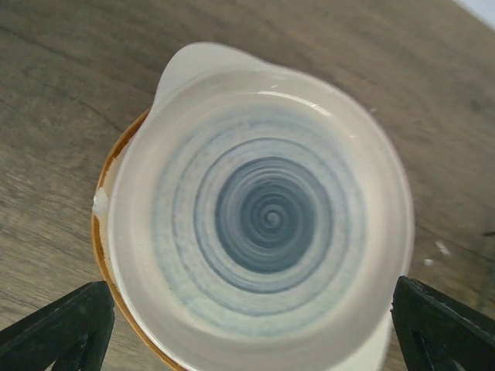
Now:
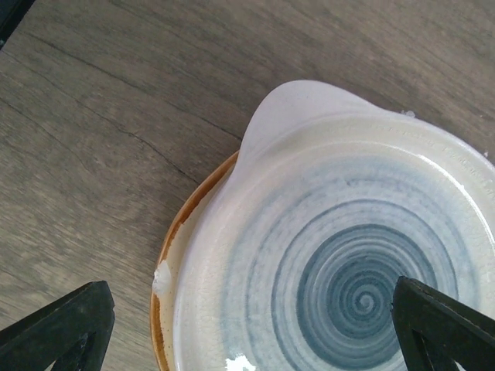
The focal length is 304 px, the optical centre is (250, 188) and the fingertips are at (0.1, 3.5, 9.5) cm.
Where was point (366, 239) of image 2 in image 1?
[269, 168]
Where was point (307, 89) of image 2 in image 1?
[207, 48]
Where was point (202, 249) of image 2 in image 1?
[131, 175]
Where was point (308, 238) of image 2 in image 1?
[220, 168]
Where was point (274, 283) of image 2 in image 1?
[194, 204]
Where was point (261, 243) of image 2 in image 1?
[182, 173]
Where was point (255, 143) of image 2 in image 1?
[166, 90]
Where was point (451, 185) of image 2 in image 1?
[336, 126]
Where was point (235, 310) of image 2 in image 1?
[163, 227]
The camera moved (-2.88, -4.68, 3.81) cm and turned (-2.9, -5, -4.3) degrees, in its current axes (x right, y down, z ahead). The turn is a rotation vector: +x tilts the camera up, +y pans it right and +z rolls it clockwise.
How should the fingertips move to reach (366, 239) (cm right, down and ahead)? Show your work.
In image 1: (269, 168)
Lens distortion: small
Without the rotation = (269, 168) rotated by (2.9, 5, 4.3) degrees = (298, 155)
Disparity in y = 155 - 239 = -84 px
Pixels from centre = 155 - 188 = -33 px
Depth = (focal length * move down - pixels from centre * move ahead) / disparity = (304 * (-4.68) - (-33) * 3.81) / (-84) = (-1422.72 - (-125.73)) / (-84) = -1296.99 / (-84) = 15.4 cm
Right of the camera = (x - centre x) * depth / focal length = (366 - 250) * 15.4 / 304 = 5.9 cm
Down from the camera = (y - centre y) * depth / focal length = (239 - 188) * 15.4 / 304 = 2.6 cm
From the fingertips = (right, down, depth) - fingertips = (5.9, 2.6, 15.4) - (0.1, 3.5, 9.5) = (5.8, -0.9, 5.9) cm
Between the fingers? no
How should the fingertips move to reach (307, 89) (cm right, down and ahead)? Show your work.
In image 1: (207, 48)
Lens distortion: small
Without the rotation = (207, 48) rotated by (2.9, 5, 4.3) degrees = (244, 28)
Disparity in x = 244 - 307 = -63 px
Pixels from centre = 244 - 250 = -6 px
Depth = (focal length * move right - pixels from centre * move ahead) / disparity = (304 * (-2.88) - (-6) * 3.81) / (-63) = (-875.52 - (-22.86)) / (-63) = -852.66 / (-63) = 13.5 cm
Right of the camera = (x - centre x) * depth / focal length = (307 - 250) * 13.5 / 304 = 2.5 cm
Down from the camera = (y - centre y) * depth / focal length = (89 - 188) * 13.5 / 304 = -4.4 cm
From the fingertips = (right, down, depth) - fingertips = (2.5, -4.4, 13.5) - (0.1, 3.5, 9.5) = (2.4, -7.9, 4.0) cm
Between the fingers? no
